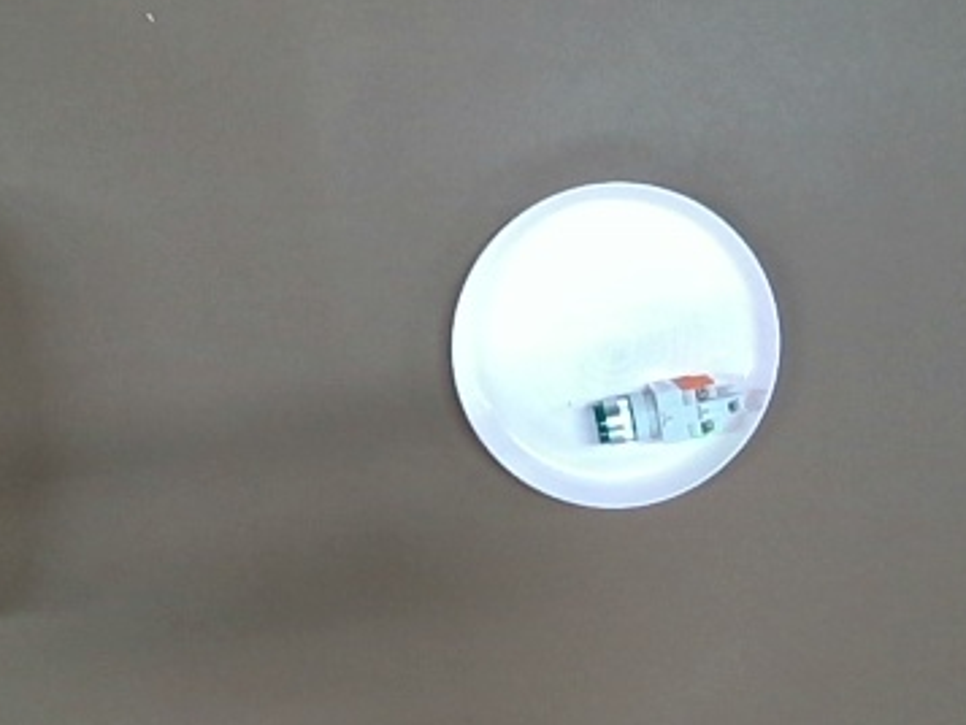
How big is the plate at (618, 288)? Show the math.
True size ~ 18.5 cm
Edges: (615, 182), (615, 507)
Size in the image = 507 - 182 = 325 px
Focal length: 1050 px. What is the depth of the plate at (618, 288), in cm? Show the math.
Distance = focal length * true size / size in the image = 1050 * 18.5 / 325 = 59.8 cm
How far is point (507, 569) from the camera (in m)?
0.631
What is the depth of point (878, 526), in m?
0.622
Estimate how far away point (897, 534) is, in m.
0.622
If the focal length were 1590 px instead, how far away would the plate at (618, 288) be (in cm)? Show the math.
Distance = focal length * true size / size in the image = 1590 * 18.5 / 325 = 90.5 cm
